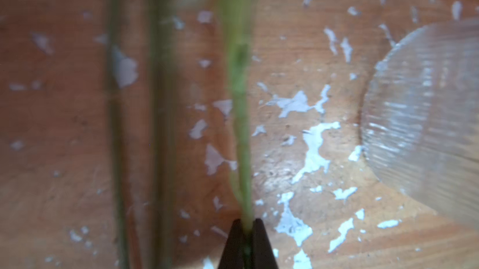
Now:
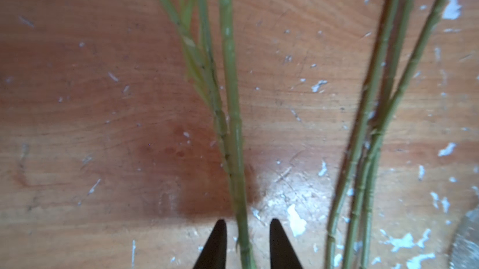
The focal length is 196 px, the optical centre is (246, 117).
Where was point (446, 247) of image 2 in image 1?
[354, 114]
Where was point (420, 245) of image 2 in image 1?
[319, 109]
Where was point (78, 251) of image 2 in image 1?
out of view
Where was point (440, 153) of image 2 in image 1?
out of view
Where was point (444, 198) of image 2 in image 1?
[344, 40]
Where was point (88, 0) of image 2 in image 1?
out of view
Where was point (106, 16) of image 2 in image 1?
out of view
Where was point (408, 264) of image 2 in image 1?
[305, 137]
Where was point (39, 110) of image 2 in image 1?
out of view
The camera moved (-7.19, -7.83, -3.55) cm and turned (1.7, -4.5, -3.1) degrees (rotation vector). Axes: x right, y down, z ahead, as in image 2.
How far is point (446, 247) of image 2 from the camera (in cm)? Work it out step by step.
Same point in image 1: (354, 114)
Lens distortion: small, but non-square pixels can throw off triangulation
Depth by eye ~ 13.3 cm
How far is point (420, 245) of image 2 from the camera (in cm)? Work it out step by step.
Same point in image 1: (319, 109)
Lens distortion: small, but non-square pixels can throw off triangulation
Depth by eye ~ 13.0 cm
